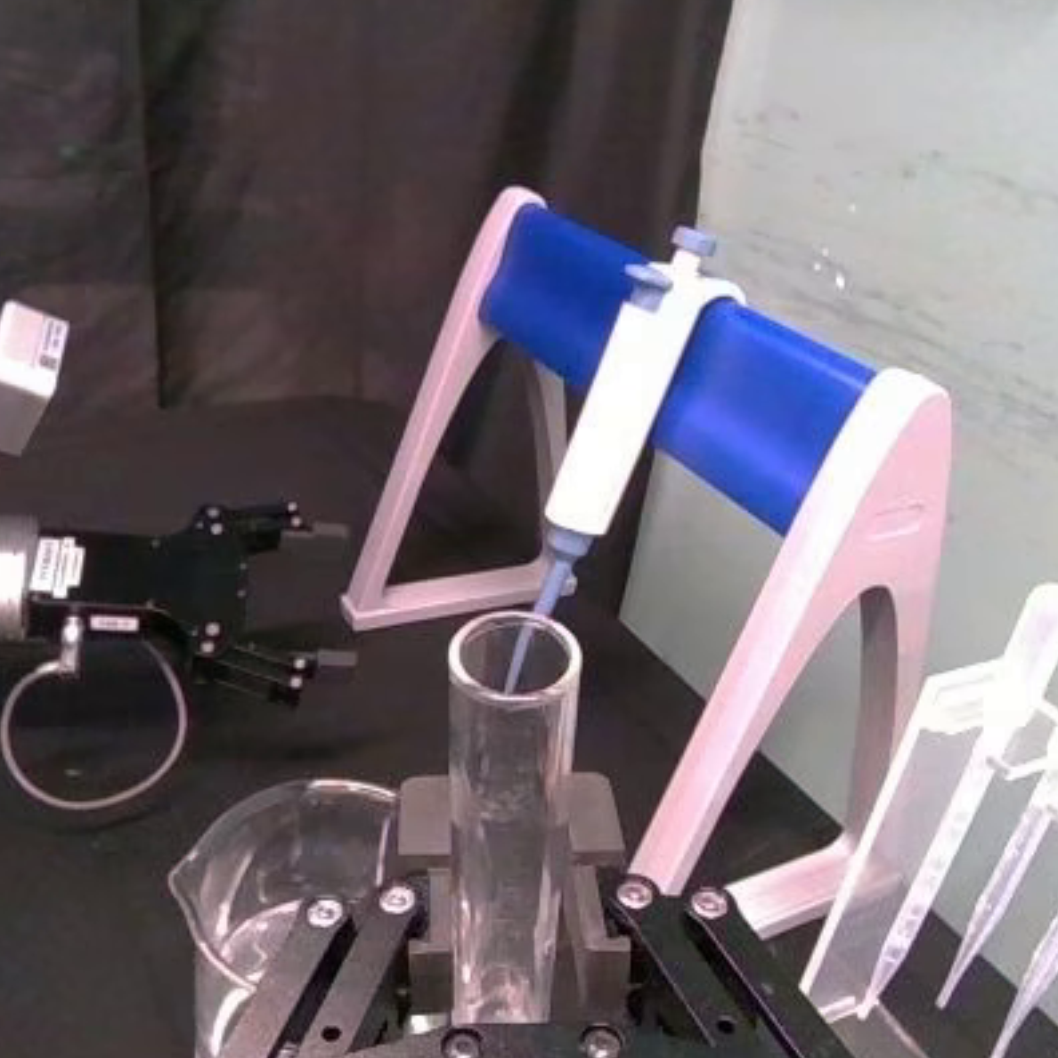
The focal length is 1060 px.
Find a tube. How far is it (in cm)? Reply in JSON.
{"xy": [514, 738], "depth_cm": 13.2}
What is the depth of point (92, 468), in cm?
80.8
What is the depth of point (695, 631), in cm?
108.2
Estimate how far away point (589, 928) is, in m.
0.135
